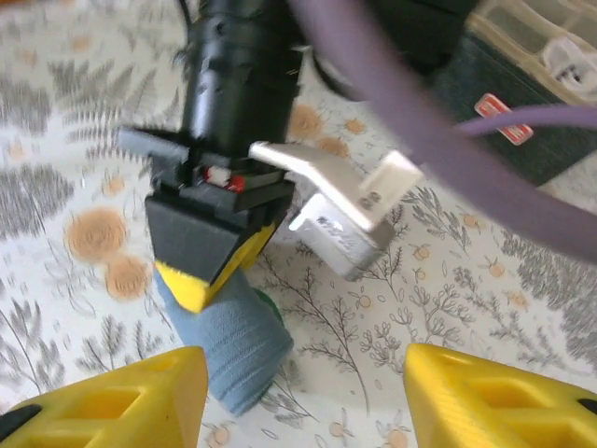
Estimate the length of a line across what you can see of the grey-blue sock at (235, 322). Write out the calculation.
True span ≈ 4.7 cm
Edge pixels: (194, 345), (267, 305)
Apparent span = √((267 − 194)² + (345 − 305)²) = 83 px
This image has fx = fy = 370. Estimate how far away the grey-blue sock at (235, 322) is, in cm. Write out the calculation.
Depth = focal length × true span / apparent span = 370 × 4.7 / 83 = 21.0 cm
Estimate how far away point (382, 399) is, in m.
0.25
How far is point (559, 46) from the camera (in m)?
0.31
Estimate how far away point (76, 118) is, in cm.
29.8
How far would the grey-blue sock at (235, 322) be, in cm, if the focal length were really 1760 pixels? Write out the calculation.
Depth = focal length × true span / apparent span = 1760 × 4.7 / 83 = 99.7 cm
